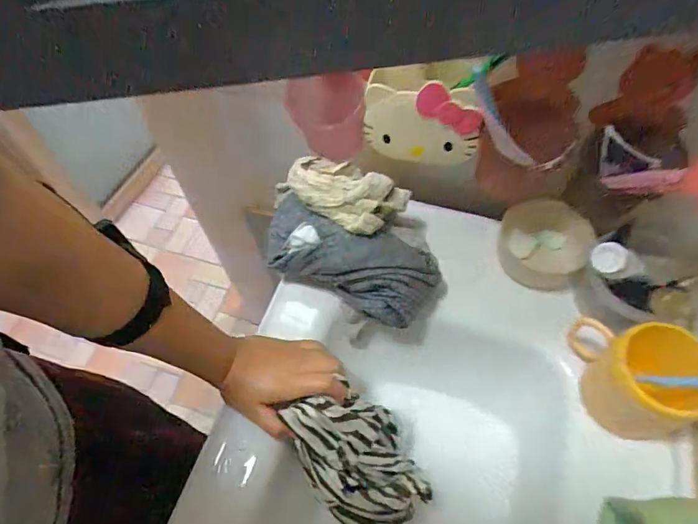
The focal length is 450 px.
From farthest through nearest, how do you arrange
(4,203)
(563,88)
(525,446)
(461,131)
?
(525,446) > (461,131) > (563,88) > (4,203)

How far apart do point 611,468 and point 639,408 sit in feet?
0.23

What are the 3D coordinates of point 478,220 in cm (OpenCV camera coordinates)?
(17.3, -5.5, 59.9)

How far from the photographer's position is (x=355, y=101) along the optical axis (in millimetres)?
486

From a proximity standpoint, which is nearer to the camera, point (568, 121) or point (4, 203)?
point (4, 203)

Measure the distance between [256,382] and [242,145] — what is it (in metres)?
0.35

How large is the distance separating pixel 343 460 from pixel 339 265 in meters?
0.20

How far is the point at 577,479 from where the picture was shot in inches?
19.32

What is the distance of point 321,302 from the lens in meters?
0.65

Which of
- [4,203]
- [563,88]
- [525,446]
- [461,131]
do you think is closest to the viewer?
[4,203]

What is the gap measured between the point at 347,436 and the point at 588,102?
413 mm

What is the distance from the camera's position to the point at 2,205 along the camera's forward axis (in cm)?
26.9

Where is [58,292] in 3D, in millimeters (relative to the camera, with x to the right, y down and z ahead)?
(-205, 22, 316)

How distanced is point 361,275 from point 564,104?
26.6 centimetres

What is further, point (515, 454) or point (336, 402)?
point (515, 454)

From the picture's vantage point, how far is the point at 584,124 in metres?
0.46

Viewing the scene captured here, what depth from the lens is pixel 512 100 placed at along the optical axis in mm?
438

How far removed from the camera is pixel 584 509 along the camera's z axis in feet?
1.57

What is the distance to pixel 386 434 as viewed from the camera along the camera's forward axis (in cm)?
50.0

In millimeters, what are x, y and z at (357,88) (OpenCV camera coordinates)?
(9, -178, 460)

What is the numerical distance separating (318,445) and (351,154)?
0.34m

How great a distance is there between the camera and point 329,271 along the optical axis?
50.4 centimetres

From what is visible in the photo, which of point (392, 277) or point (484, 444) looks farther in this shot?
point (484, 444)
